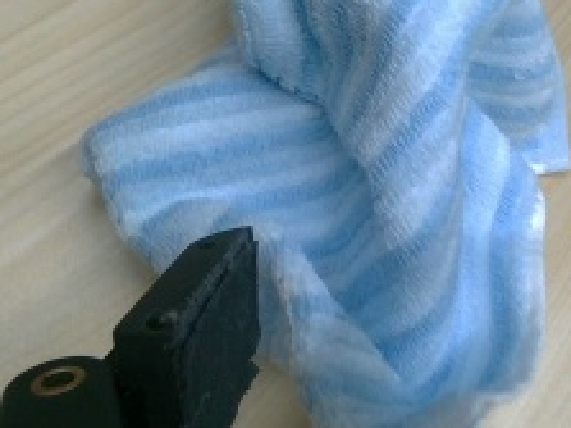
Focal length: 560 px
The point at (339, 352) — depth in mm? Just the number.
127

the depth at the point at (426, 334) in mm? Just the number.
140

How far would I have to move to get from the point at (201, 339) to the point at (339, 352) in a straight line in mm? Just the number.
57

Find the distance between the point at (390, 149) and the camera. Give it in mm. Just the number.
132

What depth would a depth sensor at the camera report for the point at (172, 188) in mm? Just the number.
163

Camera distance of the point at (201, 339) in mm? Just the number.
78

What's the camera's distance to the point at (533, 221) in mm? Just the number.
167

